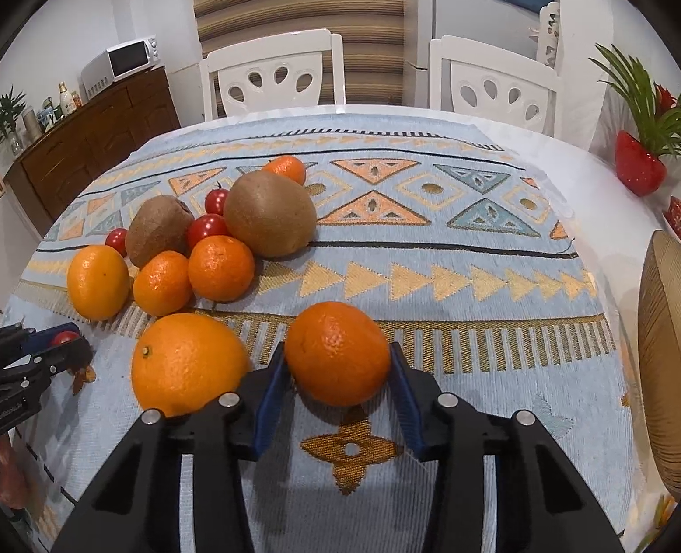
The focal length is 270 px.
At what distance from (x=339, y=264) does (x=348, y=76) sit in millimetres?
1676

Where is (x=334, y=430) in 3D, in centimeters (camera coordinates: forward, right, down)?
(10.9, -0.2, 7.0)

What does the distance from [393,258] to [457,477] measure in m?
0.139

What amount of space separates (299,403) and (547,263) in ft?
0.639

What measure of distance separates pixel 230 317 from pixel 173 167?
0.865 ft

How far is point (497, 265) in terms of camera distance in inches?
6.38

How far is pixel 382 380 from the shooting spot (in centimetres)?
9.9

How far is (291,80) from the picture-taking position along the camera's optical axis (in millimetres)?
514

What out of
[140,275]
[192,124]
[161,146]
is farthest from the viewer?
[192,124]

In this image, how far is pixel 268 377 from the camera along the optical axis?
89mm

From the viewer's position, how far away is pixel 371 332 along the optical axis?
0.330 feet

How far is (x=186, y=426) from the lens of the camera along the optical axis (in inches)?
2.46

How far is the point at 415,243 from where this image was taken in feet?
0.583

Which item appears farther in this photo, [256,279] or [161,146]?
[161,146]

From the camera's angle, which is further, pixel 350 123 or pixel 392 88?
pixel 392 88

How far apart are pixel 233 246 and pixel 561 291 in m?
0.219

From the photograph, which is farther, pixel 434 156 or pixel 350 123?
pixel 350 123

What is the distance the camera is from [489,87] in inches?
17.04

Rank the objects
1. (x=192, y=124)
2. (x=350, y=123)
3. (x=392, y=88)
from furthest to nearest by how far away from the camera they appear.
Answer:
(x=192, y=124) > (x=392, y=88) > (x=350, y=123)

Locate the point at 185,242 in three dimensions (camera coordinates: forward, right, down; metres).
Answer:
(0.165, -0.108, -0.024)

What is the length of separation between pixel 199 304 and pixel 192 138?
14.61 inches

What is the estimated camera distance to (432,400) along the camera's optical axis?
76 millimetres

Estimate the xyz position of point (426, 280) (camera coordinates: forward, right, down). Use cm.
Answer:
(15.9, 5.3, 0.2)
